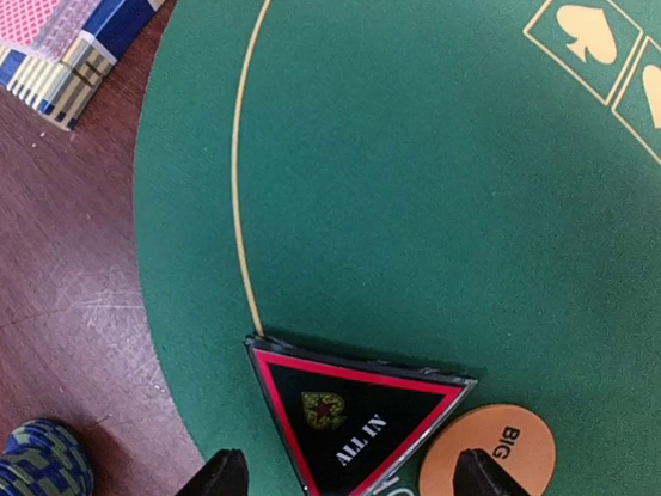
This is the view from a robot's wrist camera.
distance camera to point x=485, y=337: 119 millimeters
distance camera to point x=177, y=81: 126 millimeters
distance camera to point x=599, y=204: 121 millimeters
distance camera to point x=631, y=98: 123 millimeters
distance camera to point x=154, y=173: 124 millimeters
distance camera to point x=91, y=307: 124 millimeters
